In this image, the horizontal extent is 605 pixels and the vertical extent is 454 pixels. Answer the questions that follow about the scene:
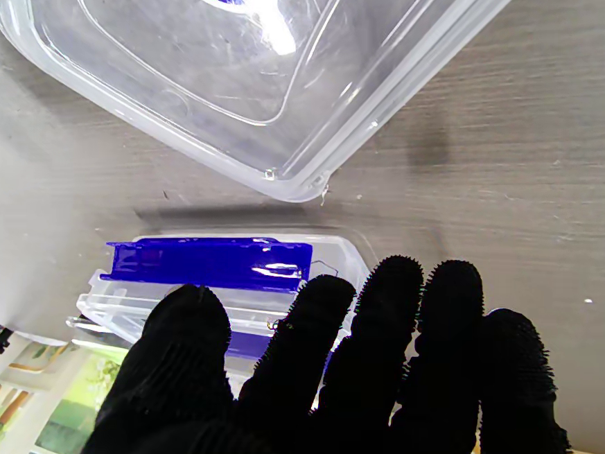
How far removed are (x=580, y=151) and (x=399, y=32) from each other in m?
0.08

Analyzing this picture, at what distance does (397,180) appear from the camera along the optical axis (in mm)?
177

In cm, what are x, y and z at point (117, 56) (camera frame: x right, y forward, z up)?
(-7.6, 16.1, 7.0)

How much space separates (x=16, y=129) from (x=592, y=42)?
280mm

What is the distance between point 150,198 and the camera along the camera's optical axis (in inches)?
10.06

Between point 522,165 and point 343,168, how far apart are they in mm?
74

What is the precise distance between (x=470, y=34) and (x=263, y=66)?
0.07 m

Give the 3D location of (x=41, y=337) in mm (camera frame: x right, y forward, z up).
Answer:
(-690, 990, -292)

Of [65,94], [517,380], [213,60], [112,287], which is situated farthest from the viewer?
[112,287]

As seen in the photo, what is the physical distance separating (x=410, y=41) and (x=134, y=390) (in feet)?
0.41

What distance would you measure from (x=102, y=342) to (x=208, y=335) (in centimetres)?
42.1

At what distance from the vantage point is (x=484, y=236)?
0.19 meters

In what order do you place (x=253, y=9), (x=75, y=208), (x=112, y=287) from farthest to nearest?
1. (x=75, y=208)
2. (x=112, y=287)
3. (x=253, y=9)

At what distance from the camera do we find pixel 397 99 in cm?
14.3

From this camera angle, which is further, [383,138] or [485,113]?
[383,138]

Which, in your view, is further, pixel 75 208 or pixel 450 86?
pixel 75 208

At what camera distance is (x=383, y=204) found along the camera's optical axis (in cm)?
19.4

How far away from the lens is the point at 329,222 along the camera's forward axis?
22.0cm

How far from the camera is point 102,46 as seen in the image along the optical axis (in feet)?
0.52

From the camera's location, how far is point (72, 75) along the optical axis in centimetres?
17.1

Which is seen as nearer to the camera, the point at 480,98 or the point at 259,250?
the point at 480,98

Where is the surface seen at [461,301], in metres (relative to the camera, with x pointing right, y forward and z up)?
(0.044, 0.103, -0.021)

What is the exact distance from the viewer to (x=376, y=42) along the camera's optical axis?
128 millimetres
